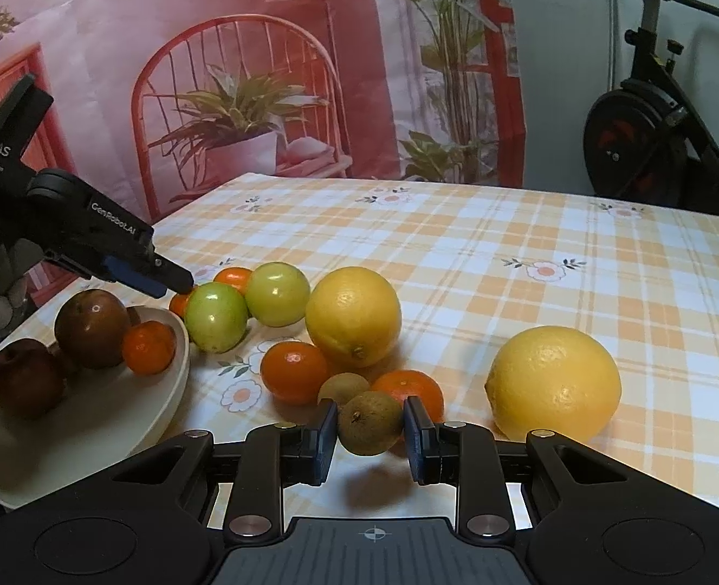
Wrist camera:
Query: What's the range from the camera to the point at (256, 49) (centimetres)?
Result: 64.0 centimetres.
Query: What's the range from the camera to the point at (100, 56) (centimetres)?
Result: 51.6 centimetres.
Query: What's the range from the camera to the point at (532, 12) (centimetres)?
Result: 107.5 centimetres.
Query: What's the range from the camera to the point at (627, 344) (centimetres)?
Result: 21.0 centimetres.
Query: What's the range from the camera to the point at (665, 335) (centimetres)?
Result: 20.7 centimetres.
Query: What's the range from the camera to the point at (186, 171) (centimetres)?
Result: 69.7 centimetres.
